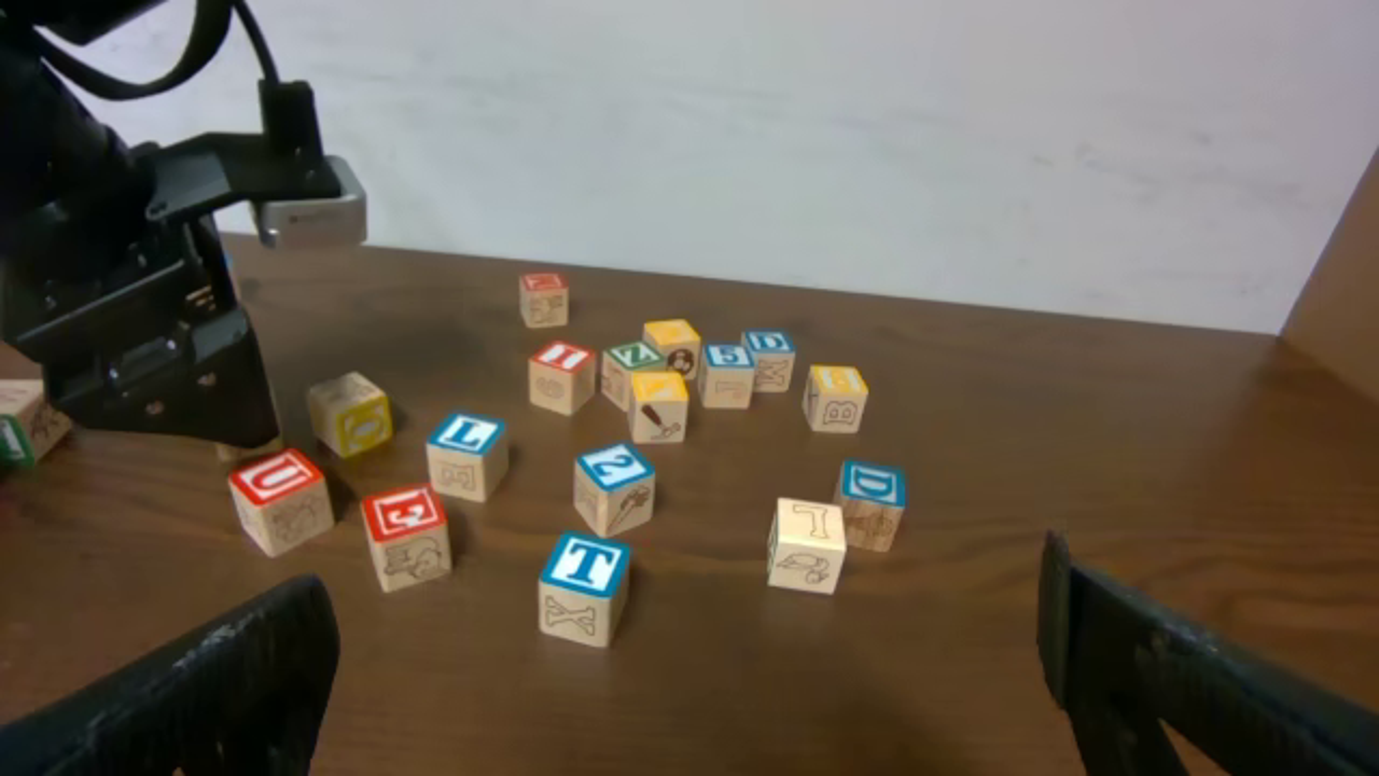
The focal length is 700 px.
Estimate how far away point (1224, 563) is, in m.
0.371
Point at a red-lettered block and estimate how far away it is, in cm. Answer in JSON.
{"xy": [404, 516], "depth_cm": 29.6}
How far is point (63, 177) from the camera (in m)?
0.242
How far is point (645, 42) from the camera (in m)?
0.528
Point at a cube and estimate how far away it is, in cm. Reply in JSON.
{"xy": [582, 589], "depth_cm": 27.2}
